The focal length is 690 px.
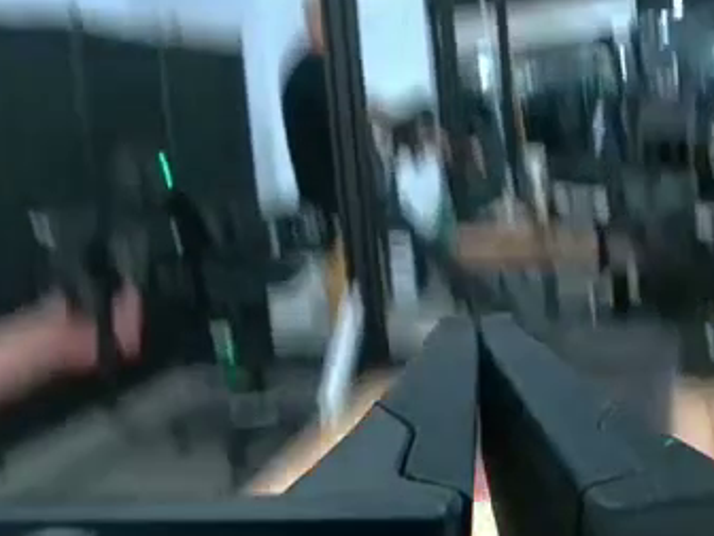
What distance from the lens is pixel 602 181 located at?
2.020 ft

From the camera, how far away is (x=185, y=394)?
3.321m

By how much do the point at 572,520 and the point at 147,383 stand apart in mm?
3564

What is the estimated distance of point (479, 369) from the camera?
0.087 meters

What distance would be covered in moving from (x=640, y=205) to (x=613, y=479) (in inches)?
23.39

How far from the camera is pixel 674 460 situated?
0.201 feet

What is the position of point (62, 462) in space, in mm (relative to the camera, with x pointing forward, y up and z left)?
(2739, -727, 1097)

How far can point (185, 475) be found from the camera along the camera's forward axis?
247.5 centimetres

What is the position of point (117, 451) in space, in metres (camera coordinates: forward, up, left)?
(2.753, -0.695, 0.899)

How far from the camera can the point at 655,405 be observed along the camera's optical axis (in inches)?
22.07

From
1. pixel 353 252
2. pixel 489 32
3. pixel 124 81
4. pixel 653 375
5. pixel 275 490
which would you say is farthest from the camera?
pixel 489 32

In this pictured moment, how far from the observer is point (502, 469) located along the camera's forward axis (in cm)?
8.8

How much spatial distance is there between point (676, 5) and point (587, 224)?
3.914 m

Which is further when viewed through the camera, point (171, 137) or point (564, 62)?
point (564, 62)

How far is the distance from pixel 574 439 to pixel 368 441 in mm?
20

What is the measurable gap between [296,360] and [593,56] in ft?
11.692

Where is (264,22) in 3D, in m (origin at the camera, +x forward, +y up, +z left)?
(3.828, 1.365, 0.505)

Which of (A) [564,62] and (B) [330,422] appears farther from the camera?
(A) [564,62]

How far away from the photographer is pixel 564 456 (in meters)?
0.064

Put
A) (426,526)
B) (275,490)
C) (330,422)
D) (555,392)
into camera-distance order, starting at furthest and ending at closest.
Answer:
(330,422)
(275,490)
(555,392)
(426,526)

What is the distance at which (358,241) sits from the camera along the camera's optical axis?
814mm

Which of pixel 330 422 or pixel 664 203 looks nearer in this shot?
pixel 664 203

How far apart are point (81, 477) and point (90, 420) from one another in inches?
23.80
